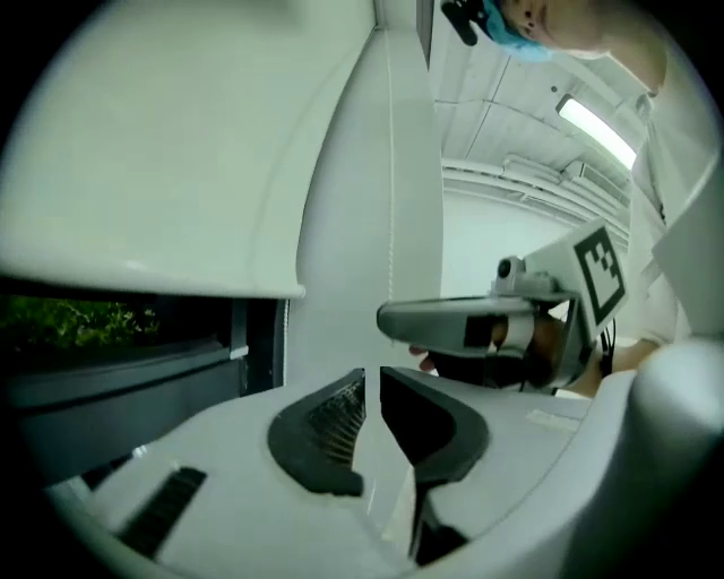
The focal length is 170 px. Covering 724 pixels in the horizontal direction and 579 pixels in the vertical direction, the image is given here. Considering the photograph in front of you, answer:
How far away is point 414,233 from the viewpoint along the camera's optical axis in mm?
239

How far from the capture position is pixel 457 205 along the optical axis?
159.8cm

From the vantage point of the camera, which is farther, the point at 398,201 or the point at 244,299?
the point at 398,201

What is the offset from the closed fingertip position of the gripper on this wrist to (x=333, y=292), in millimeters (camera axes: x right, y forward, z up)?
(-54, 143, 47)

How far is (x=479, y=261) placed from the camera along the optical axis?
155.5 cm

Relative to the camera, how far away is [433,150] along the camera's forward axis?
241mm

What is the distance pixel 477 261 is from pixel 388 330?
6.134ft

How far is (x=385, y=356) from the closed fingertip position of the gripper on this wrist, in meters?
0.136

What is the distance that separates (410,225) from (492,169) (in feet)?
5.648

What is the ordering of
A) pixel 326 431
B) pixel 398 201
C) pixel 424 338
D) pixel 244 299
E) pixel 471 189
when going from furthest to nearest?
pixel 471 189, pixel 398 201, pixel 244 299, pixel 424 338, pixel 326 431

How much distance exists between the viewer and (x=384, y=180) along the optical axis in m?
0.251

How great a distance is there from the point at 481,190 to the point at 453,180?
353mm

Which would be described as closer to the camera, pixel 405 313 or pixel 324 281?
pixel 405 313

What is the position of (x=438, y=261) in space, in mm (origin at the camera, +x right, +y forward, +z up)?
(107, 232, 38)

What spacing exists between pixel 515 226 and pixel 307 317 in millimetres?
2314

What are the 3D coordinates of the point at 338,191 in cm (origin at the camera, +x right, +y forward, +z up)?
(-4.2, 26.2, 16.2)

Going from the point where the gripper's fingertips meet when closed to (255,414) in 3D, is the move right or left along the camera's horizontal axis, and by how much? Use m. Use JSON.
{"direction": "left", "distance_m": 0.057}

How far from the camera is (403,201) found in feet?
0.803

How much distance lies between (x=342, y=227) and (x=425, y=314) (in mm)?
204

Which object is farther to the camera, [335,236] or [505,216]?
[505,216]

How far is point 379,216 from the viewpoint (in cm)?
24.9

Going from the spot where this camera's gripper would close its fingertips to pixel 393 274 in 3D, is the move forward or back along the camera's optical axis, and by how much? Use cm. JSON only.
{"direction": "forward", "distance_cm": 13.1}

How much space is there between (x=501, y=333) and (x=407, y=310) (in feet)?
0.199

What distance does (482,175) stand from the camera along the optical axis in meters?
1.262

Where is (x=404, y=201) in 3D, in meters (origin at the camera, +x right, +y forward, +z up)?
(0.063, 0.244, 0.134)

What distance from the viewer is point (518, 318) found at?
0.263ft

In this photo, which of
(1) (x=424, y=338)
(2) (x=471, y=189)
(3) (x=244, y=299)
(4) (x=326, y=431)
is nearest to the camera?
(4) (x=326, y=431)
